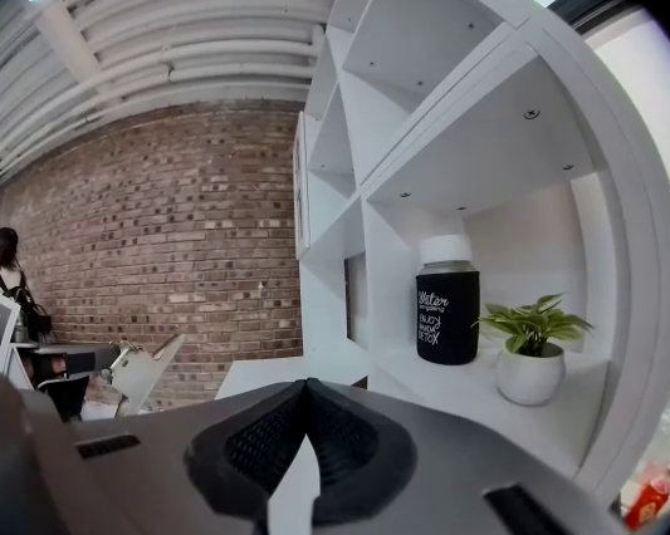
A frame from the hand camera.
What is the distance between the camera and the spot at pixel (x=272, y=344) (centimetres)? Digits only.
95.3

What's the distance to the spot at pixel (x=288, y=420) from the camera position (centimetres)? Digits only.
7.7

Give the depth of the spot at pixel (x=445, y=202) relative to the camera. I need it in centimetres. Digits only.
28.3

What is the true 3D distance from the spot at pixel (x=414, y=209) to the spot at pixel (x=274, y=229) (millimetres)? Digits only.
873

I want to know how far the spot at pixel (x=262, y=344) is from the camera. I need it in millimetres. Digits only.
936

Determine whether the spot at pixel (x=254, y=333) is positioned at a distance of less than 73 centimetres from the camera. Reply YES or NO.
NO

